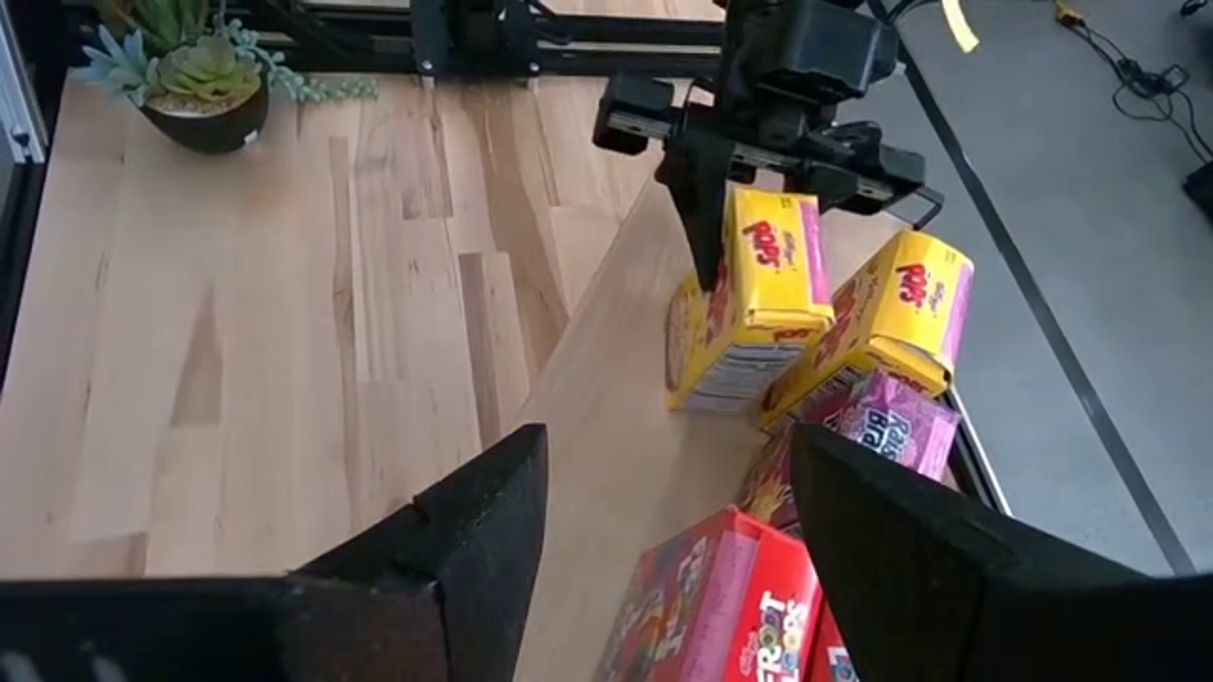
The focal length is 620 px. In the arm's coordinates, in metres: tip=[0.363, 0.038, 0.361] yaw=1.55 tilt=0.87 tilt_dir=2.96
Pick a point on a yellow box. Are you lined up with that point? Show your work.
Yellow box: at (743, 328)
Going straight down, the gripper lands at: (555, 590)
Gap right in the image ≈ 0.072 m
Gap up in the image ≈ 0.103 m
Image right, in the arm's axes = (cos(yaw), sin(yaw)) = (cos(1.55), sin(1.55)) = (0.021, 1.000)
Image up, in the arm's axes = (-sin(yaw), cos(yaw)) = (-1.000, 0.021)
Move = gap right × image right + gap up × image up = 0.072 × (0.021, 1.000) + 0.103 × (-1.000, 0.021) = (-0.101, 0.074) m
Goal = tip + move = (0.363, 0.038) + (-0.101, 0.074) = (0.262, 0.112) m
Distance to move = √((-0.101)² + 0.074²) = 0.125 m
Lined up (within 0.02 m)? 0.125 ≥ 0.02, so no
